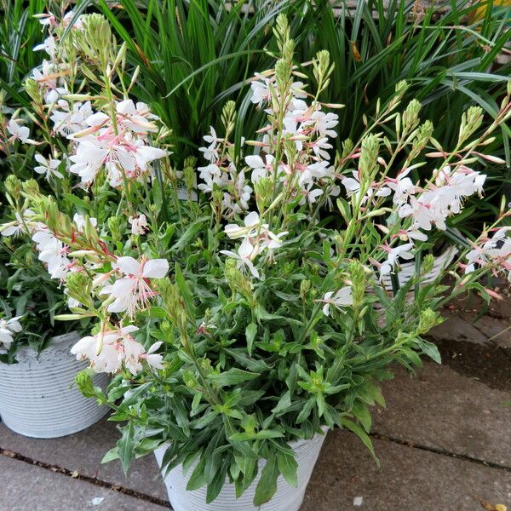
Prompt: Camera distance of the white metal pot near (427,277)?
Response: 113.1 centimeters.

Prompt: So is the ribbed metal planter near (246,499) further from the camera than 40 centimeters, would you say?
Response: Yes.

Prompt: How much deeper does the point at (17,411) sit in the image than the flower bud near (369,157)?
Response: 39.9 centimeters.

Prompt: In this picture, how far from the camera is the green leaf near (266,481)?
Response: 87.8 centimeters.

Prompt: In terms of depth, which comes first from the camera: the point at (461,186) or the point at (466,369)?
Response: The point at (461,186).

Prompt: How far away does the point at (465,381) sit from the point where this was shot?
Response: 130.8 centimeters.

